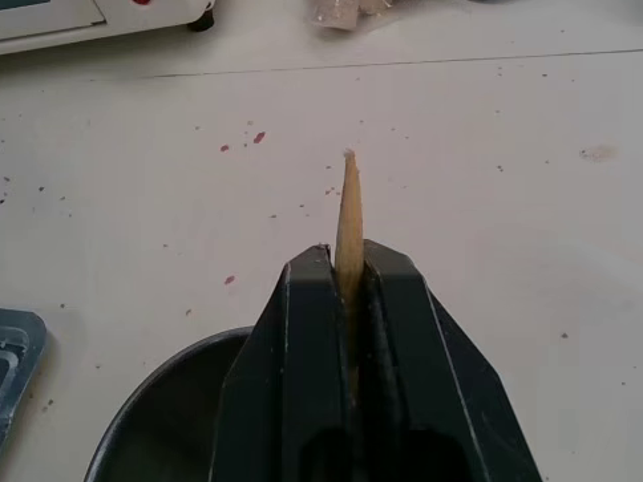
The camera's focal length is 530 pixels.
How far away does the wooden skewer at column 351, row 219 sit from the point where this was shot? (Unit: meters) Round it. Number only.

0.09

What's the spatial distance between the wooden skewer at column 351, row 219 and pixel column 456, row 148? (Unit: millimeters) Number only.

168

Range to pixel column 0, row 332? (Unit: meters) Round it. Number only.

0.22

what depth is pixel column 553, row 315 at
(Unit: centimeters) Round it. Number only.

19

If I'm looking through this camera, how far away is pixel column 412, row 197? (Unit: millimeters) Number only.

230

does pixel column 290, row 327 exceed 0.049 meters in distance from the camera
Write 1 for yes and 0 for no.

1

